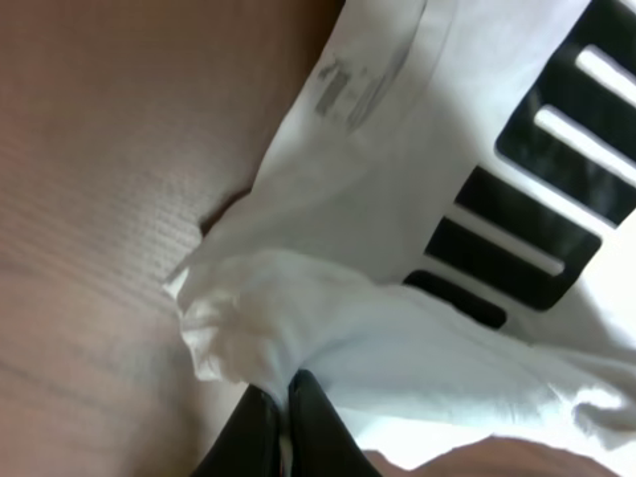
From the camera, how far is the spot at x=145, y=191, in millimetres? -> I'd estimate 206 millimetres.
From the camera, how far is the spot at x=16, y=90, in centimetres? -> 18.5 centimetres from the camera.
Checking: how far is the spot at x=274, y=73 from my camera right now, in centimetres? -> I'd estimate 19.3 centimetres.
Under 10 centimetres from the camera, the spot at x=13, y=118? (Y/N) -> N
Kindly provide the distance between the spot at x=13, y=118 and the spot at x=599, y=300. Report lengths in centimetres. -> Estimated: 31.4 centimetres.
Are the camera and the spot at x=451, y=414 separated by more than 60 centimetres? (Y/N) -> N
